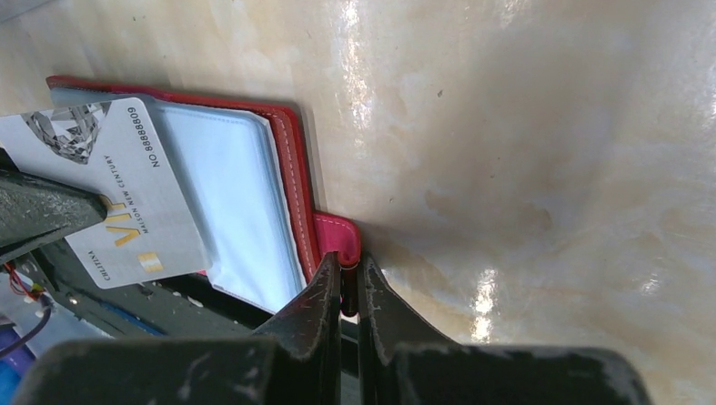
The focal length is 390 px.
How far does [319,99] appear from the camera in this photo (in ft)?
0.406

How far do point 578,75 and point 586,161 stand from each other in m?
0.021

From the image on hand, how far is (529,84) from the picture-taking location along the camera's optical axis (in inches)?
3.59

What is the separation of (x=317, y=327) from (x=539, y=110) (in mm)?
71

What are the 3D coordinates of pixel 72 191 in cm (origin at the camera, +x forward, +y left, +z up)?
(15.4, 11.2, 0.4)

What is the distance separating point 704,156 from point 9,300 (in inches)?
32.03

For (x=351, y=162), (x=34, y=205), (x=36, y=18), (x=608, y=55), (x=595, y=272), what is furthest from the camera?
(x=36, y=18)

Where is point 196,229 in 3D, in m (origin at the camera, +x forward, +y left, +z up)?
(0.175, 0.071, -0.012)

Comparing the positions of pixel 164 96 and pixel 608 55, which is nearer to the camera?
pixel 608 55

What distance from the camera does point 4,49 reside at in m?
0.213

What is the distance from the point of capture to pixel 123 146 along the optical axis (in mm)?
151

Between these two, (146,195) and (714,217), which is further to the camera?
(146,195)

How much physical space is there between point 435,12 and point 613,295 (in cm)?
8.9

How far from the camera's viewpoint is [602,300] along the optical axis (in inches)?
4.27

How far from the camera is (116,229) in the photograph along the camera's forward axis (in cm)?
17.1

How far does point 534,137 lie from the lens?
0.317ft

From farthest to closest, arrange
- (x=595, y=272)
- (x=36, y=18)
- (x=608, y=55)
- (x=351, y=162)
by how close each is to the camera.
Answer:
(x=36, y=18), (x=351, y=162), (x=595, y=272), (x=608, y=55)

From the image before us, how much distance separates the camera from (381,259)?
146 millimetres

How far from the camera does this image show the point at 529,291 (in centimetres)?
11.9

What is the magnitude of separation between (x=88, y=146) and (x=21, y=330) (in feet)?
2.422

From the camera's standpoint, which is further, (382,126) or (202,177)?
(202,177)

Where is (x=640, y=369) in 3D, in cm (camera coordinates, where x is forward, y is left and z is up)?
(11.3, -8.3, -4.9)

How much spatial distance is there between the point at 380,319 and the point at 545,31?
0.072m
